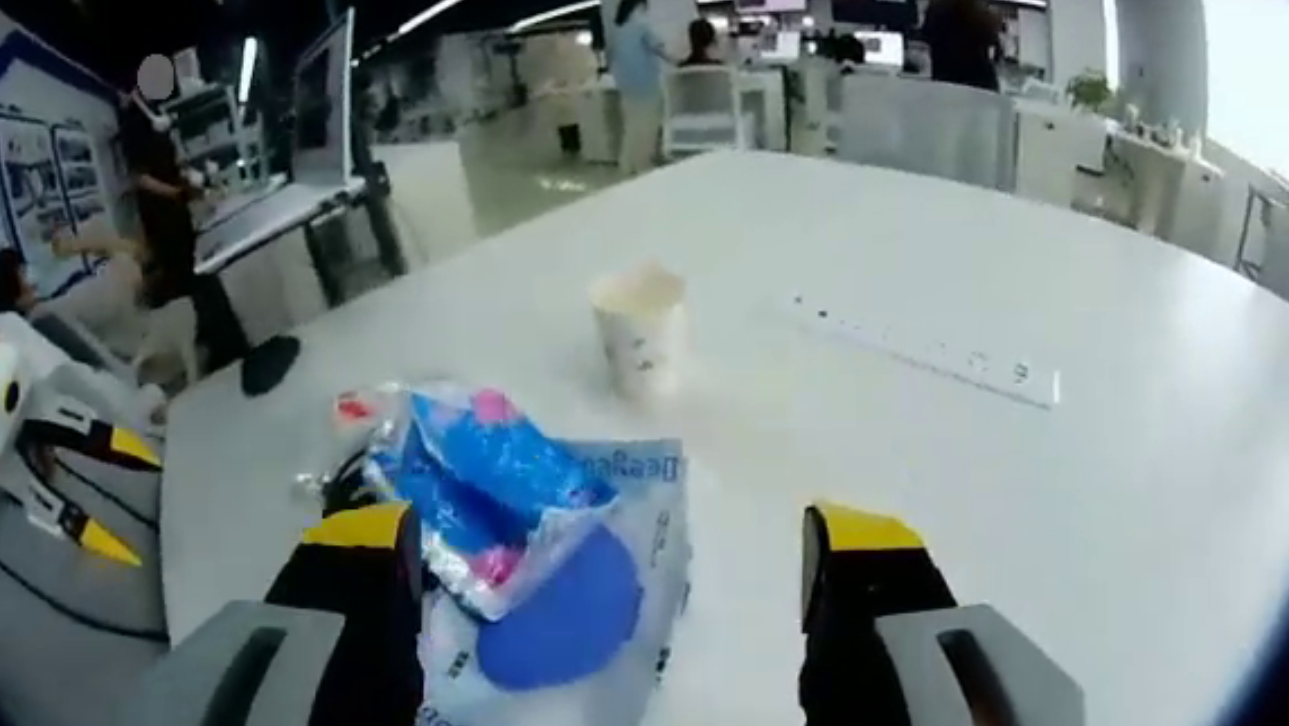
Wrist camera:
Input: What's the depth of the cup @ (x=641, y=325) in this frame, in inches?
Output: 12 inches
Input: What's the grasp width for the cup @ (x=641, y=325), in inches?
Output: 2 inches
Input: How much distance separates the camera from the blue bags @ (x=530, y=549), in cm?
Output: 20 centimeters
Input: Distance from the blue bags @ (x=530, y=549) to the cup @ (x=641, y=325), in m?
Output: 0.16 meters
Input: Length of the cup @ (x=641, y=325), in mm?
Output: 92 millimeters
